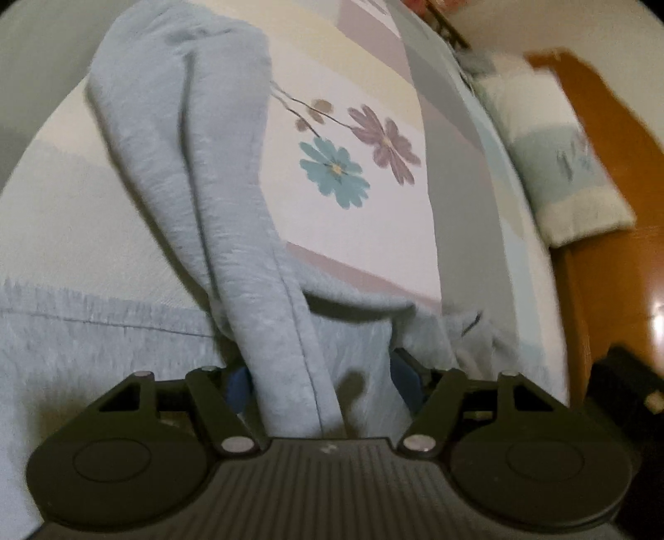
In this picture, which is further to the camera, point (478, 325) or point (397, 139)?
point (397, 139)

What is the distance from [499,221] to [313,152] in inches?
16.49

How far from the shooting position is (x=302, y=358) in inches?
5.27

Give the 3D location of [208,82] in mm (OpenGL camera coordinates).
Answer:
(-75, 121, -152)

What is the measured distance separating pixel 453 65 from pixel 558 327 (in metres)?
0.909

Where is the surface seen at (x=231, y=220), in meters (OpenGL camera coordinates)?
(-0.047, 0.028, -0.141)

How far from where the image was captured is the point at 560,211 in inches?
26.68

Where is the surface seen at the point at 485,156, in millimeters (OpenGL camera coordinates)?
(338, 263, -569)

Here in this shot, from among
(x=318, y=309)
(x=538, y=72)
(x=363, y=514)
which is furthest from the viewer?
(x=538, y=72)

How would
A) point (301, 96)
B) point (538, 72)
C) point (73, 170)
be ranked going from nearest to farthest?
1. point (73, 170)
2. point (301, 96)
3. point (538, 72)

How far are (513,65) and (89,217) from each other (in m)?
1.467

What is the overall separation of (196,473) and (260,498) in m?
0.014

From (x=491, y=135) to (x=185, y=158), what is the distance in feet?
2.818

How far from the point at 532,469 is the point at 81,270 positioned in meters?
0.169

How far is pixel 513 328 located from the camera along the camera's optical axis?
41.3 centimetres

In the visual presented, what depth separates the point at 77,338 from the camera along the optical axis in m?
0.097

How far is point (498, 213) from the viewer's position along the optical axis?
0.500m

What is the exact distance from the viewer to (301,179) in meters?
0.217

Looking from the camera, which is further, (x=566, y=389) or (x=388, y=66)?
(x=566, y=389)

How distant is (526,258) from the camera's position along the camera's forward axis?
0.564m

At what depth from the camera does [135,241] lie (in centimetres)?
12.7

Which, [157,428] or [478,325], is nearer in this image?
[157,428]

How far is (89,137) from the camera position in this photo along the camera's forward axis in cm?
11.6
